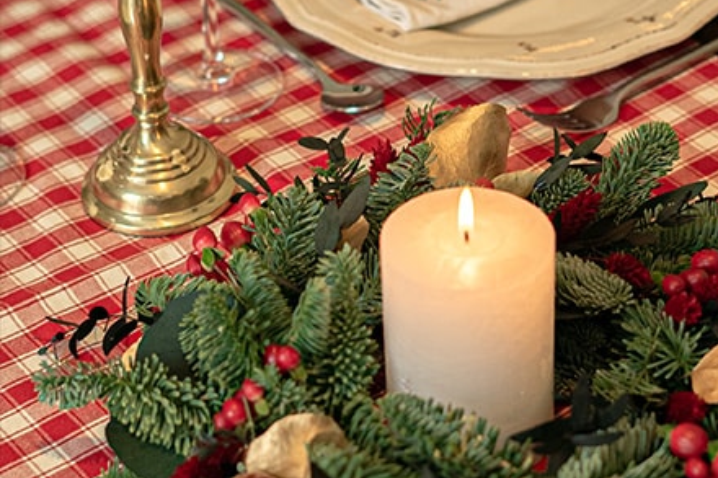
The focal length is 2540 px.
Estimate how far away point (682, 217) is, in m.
1.09
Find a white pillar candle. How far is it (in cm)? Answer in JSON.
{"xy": [472, 305], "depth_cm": 96.1}
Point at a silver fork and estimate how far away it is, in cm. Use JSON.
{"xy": [655, 74], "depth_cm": 127.8}
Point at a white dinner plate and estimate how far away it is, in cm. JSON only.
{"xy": [536, 20], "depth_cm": 131.8}
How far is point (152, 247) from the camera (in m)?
1.18
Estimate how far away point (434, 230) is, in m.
0.98
